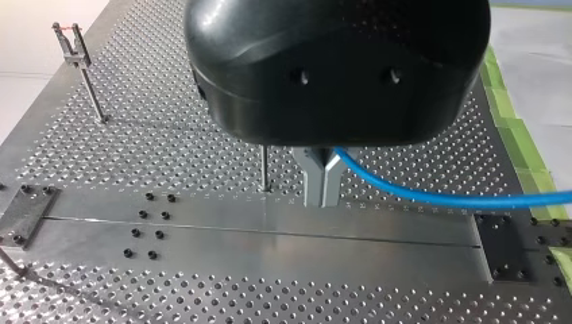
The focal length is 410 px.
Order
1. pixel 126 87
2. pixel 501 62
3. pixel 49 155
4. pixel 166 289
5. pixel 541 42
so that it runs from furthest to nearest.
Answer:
pixel 541 42, pixel 501 62, pixel 126 87, pixel 49 155, pixel 166 289

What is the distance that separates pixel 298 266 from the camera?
50.9 centimetres

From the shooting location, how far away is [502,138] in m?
0.674

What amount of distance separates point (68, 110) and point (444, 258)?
0.633 metres

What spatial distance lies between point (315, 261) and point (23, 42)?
1786mm

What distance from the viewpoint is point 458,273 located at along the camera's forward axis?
0.510 metres

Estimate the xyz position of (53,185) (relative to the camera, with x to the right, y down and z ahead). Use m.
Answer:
(-0.336, 0.015, 0.583)

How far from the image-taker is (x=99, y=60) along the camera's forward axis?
0.793 metres

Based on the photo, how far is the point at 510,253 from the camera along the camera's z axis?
526 millimetres

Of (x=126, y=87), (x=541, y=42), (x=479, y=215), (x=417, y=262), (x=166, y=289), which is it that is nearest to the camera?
(x=166, y=289)

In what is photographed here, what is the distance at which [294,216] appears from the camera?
0.559m

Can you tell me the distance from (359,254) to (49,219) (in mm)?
410

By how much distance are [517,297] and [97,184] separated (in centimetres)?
56.9

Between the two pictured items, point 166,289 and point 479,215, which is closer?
point 166,289

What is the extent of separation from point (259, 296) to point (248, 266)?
4.0cm

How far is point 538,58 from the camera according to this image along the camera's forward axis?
0.836 metres

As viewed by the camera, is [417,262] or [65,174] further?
[65,174]

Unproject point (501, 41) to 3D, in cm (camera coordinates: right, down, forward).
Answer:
(45.0, -28.5, 87.9)

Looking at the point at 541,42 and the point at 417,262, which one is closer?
the point at 417,262

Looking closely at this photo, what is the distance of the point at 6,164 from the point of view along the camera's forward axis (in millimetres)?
608

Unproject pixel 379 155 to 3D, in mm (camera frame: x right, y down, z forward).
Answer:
(139, -29, 641)

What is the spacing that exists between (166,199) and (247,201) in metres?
0.113

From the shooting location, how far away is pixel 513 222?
0.560 m
